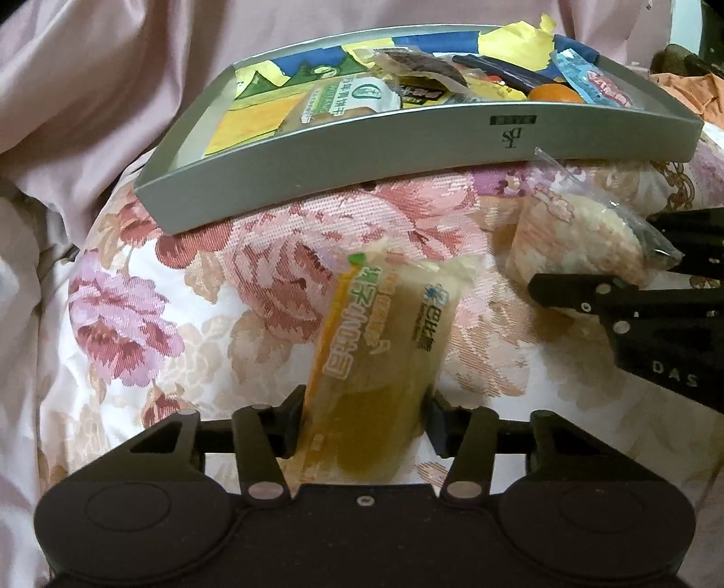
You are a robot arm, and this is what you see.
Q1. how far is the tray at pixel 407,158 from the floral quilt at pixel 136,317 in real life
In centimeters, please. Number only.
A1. 18.8

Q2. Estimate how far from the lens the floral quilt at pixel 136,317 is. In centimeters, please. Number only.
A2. 18.4

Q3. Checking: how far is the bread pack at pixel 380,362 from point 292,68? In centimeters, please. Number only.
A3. 32.1

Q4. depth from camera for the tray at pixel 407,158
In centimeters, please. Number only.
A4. 14.0

